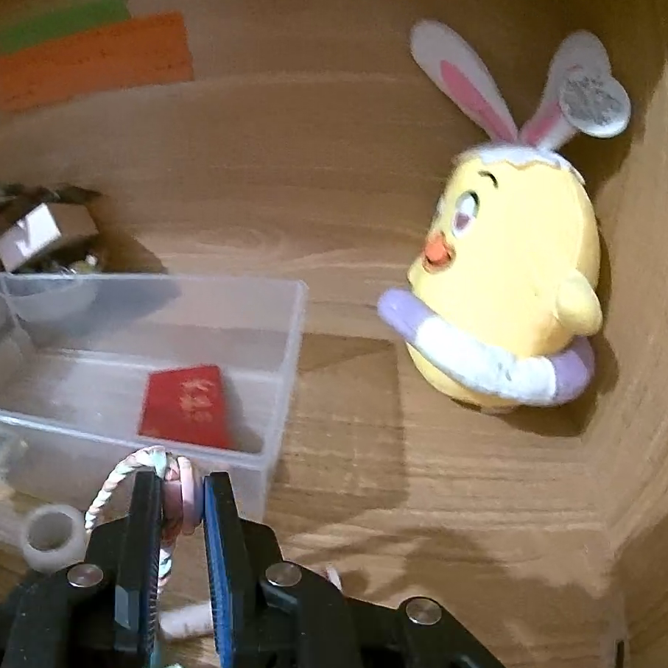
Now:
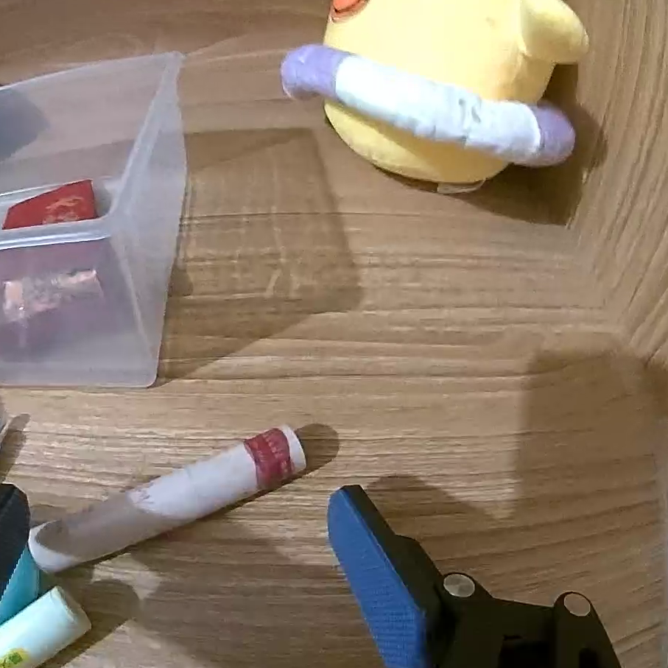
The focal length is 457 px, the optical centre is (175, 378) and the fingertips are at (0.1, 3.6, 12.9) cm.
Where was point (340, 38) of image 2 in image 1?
[426, 289]
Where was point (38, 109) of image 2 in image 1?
[181, 291]
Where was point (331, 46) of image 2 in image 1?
[418, 296]
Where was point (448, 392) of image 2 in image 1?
[453, 572]
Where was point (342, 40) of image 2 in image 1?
[427, 291]
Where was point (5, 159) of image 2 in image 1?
[142, 318]
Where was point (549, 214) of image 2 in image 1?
[568, 426]
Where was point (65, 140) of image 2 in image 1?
[196, 315]
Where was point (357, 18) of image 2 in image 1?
[442, 274]
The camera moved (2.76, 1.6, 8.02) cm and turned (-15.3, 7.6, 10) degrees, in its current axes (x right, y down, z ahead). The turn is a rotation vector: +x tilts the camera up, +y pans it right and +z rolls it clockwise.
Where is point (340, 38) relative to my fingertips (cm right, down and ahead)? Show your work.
Match in image 1: (426, 289)
Lens distortion: too large to triangulate
Depth ≈ 16.6 cm
Right of the camera ≈ 8.0 cm
Down from the camera ≈ -16.6 cm
From the fingertips = (right, down, depth) - fingertips = (8.0, -16.6, 16.6) - (0.1, 3.6, 12.9) = (7.9, -20.2, 3.7) cm
If I closed now, would that point be between the fingertips? no
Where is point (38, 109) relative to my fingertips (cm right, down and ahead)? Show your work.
Match in image 1: (181, 291)
Lens distortion: too large to triangulate
Depth ≈ 21.7 cm
Right of the camera ≈ -7.8 cm
Down from the camera ≈ -15.2 cm
From the fingertips = (right, down, depth) - fingertips = (-7.8, -15.2, 21.7) - (0.1, 3.6, 12.9) = (-7.9, -18.8, 8.8) cm
If I closed now, would that point be between the fingertips? no
